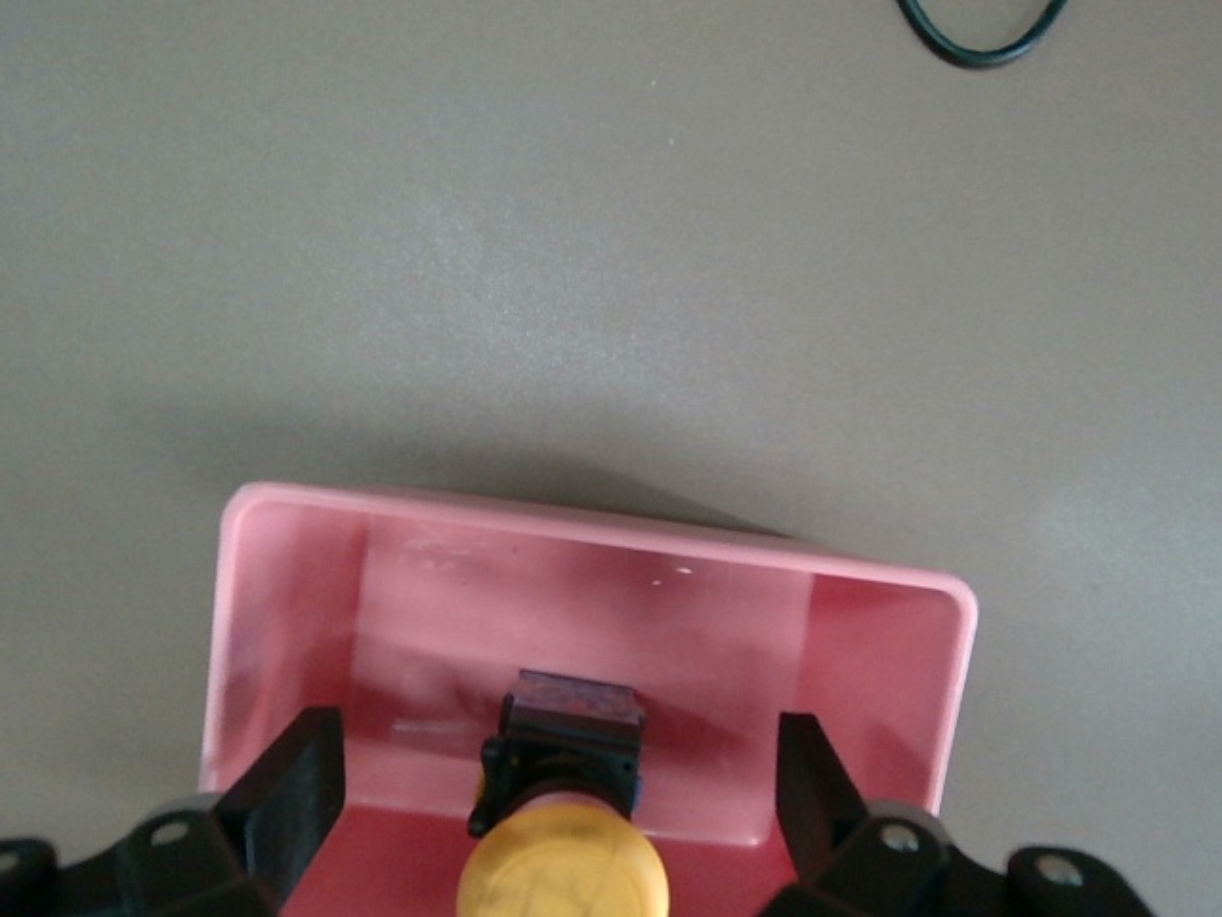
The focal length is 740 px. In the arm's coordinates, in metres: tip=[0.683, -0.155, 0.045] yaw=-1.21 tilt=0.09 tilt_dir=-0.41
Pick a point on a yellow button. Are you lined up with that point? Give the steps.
Yellow button: at (562, 868)
Going straight down, the gripper lands at: (567, 730)
Gap right in the picture ≈ -0.001 m
Gap up in the picture ≈ -0.010 m
Picture right, in the arm's axes = (cos(yaw), sin(yaw)) = (cos(-1.21), sin(-1.21)) = (0.353, -0.936)
Picture up, in the arm's axes = (-sin(yaw), cos(yaw)) = (0.936, 0.353)
Move = gap right × picture right + gap up × picture up = -0.001 × (0.353, -0.936) + (-0.010) × (0.936, 0.353) = (-0.010, -0.003) m
New position = tip + move = (0.683, -0.155) + (-0.010, -0.003) = (0.673, -0.158) m
Length of the move = √((-0.010)² + (-0.003)²) = 0.010 m
Lined up (within 0.02 m)? 0.010 < 0.02, so yes
